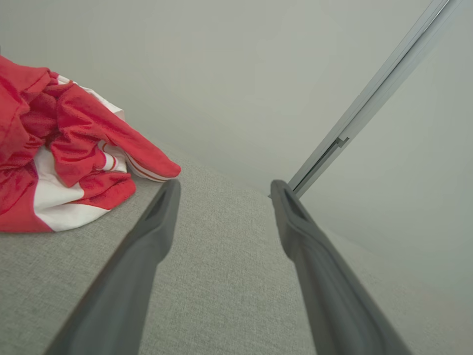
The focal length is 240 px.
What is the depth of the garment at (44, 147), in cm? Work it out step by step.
Real size ≈ 13.6 cm
Endpoints: (38, 68), (51, 230)
Apparent size = √((51 − 38)² + (230 − 68)²) = 163 px
Depth = focal length × real size ÷ apparent size = 240 × 13.6 ÷ 163 = 20.0 cm
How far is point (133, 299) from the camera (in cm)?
6.2
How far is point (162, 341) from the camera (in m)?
0.179
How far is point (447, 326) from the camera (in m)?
0.409
